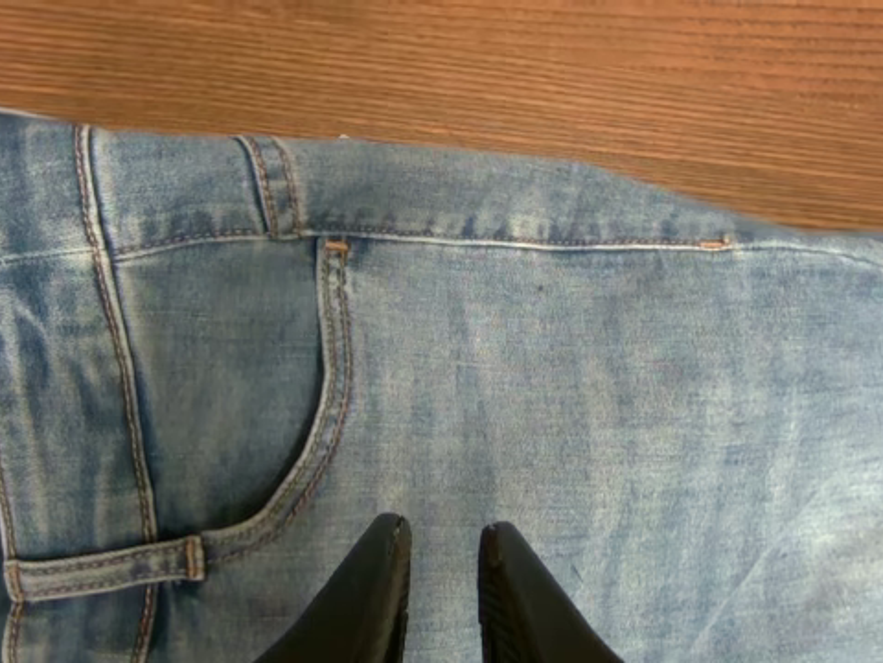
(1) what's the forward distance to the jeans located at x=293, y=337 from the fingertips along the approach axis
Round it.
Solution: 0.13 m
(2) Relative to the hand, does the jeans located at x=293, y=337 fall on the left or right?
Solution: Left
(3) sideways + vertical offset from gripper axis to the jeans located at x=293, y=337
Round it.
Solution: Left 0.06 m and down 0.03 m
